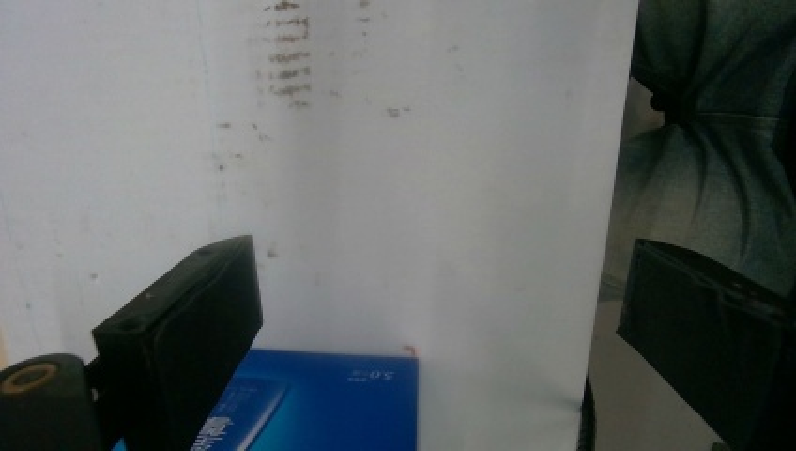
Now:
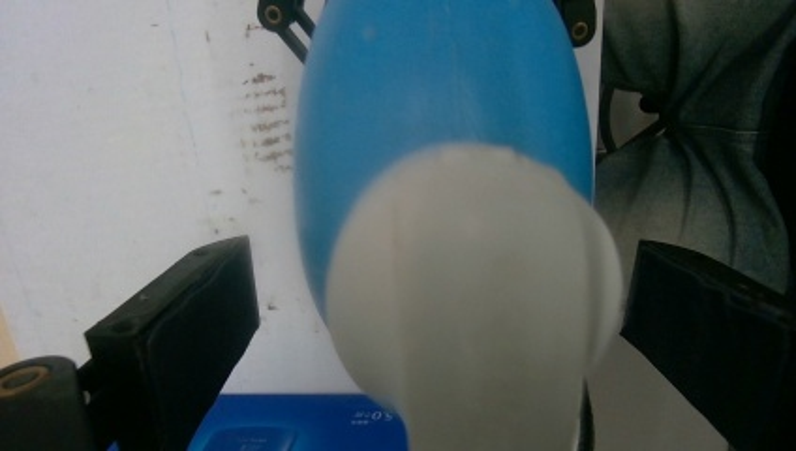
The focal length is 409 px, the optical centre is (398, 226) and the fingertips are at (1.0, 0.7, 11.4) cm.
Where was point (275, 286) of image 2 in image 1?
[276, 231]
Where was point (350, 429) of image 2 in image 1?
[346, 385]
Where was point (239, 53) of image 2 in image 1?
out of view
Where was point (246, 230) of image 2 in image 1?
[253, 168]
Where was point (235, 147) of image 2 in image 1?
[250, 78]
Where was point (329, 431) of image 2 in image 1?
[324, 386]
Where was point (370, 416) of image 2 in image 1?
[368, 374]
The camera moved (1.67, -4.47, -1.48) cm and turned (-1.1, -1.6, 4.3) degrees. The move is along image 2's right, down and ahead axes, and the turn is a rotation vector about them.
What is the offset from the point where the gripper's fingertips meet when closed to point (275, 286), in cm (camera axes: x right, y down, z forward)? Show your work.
In image 1: (276, 231)
Lens distortion: small
Corrected for the turn = (276, 231) rotated by (1.1, 1.6, -4.3) degrees = (289, 232)
Disparity in y = 232 - 286 = -54 px
Pixels from centre = 232 - 226 = 6 px
Depth = (focal length · move down - pixels from centre · move ahead) / disparity = (409 · (-4.47) - 6 · (-1.48)) / (-54) = (-1828.23 - (-8.88)) / (-54) = -1819.35 / (-54) = 33.7 cm
Right of the camera = (x - centre x) · depth / focal length = (275 - 398) · 33.7 / 409 = -10.1 cm
Down from the camera = (y - centre y) · depth / focal length = (286 - 226) · 33.7 / 409 = 4.9 cm
Offset = (right, down, depth) - fingertips = (-10.1, 4.9, 33.7) - (1.0, 0.7, 11.4) = (-11.1, 4.2, 22.3) cm
Would the fingertips close on that exact spot? no
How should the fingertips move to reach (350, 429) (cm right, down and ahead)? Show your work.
In image 1: (346, 385)
Lens distortion: small
Corrected for the turn = (346, 385) rotated by (1.1, 1.6, -4.3) degrees = (370, 379)
Disparity in y = 379 - 429 = -50 px
Pixels from centre = 379 - 226 = 153 px
Depth = (focal length · move down - pixels from centre · move ahead) / disparity = (409 · (-4.47) - 153 · (-1.48)) / (-50) = (-1828.23 - (-226.44)) / (-50) = -1601.79 / (-50) = 32.0 cm
Right of the camera = (x - centre x) · depth / focal length = (350 - 398) · 32.0 / 409 = -3.8 cm
Down from the camera = (y - centre y) · depth / focal length = (429 - 226) · 32.0 / 409 = 15.9 cm
Offset = (right, down, depth) - fingertips = (-3.8, 15.9, 32.0) - (1.0, 0.7, 11.4) = (-4.8, 15.2, 20.6) cm
Would the fingertips close on that exact spot? no
